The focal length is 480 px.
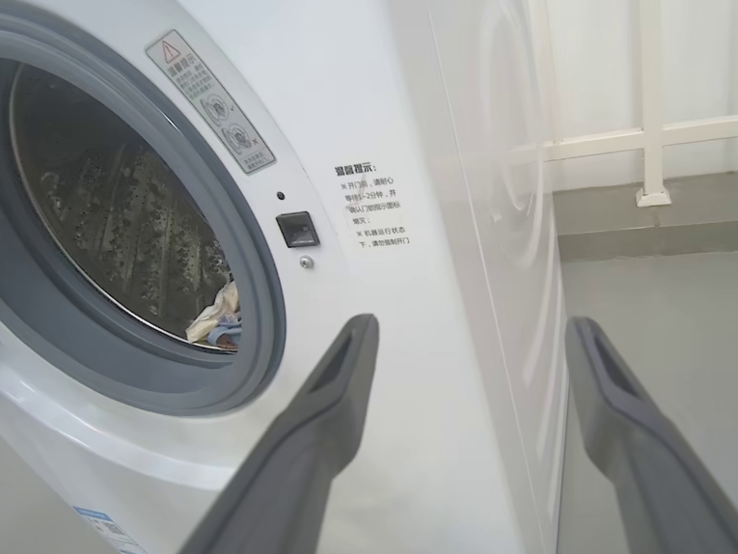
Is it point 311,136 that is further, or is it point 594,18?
point 594,18

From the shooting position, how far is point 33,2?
278 mm

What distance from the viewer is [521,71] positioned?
42.2 cm

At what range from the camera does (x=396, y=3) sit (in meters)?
0.192

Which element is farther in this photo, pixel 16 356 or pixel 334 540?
pixel 16 356

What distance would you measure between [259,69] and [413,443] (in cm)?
24.9

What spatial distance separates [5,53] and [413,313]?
0.287 m

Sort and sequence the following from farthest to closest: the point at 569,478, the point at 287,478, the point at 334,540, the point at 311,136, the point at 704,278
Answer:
the point at 704,278, the point at 569,478, the point at 334,540, the point at 311,136, the point at 287,478

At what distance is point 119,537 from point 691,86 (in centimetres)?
117.2

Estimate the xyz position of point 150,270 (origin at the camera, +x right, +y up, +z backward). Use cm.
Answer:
(-26.2, 0.8, -62.7)

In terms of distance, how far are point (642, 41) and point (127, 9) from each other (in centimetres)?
85.3

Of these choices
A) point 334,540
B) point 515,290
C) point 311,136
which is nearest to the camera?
point 311,136

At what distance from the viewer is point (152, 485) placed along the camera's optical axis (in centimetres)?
52.9

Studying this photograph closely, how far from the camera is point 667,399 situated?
23.99 inches

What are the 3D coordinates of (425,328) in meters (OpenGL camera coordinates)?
(0.032, -0.029, -0.267)

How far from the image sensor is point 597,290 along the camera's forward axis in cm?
85.1

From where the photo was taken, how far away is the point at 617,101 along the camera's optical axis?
85.2cm

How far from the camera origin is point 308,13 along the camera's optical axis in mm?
200

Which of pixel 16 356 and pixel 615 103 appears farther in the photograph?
pixel 615 103

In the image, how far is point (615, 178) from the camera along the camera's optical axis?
38.13 inches

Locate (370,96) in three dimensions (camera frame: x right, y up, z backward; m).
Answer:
(0.001, 0.080, -0.208)

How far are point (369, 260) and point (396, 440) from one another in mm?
146

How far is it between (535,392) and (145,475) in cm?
39.6
